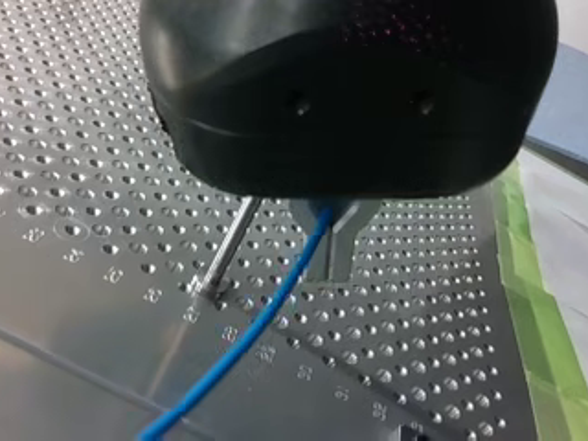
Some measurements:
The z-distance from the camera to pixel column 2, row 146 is 29.2 centimeters.
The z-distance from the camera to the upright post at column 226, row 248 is 26.3 centimeters.
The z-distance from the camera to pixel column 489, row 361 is 33.6 centimeters.
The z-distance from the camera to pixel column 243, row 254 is 31.1 centimeters.
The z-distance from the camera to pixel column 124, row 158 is 33.3 centimeters.
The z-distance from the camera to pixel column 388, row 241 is 39.8 centimeters.
